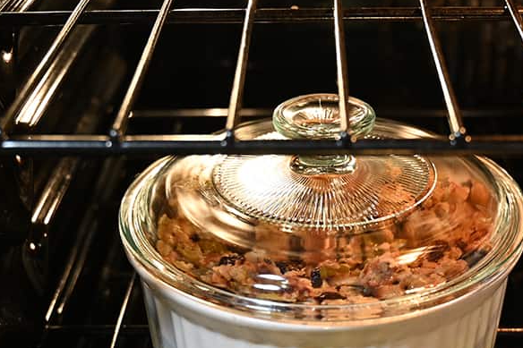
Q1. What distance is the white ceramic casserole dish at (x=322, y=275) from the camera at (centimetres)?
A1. about 75.6 cm

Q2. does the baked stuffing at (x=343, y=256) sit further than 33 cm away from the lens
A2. yes

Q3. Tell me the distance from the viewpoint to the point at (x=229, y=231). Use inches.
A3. about 30.9 in

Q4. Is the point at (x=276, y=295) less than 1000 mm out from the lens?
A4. yes

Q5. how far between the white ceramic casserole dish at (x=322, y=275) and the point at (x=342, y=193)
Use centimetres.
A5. about 6.0 cm

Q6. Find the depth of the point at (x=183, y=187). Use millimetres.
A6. about 821 mm

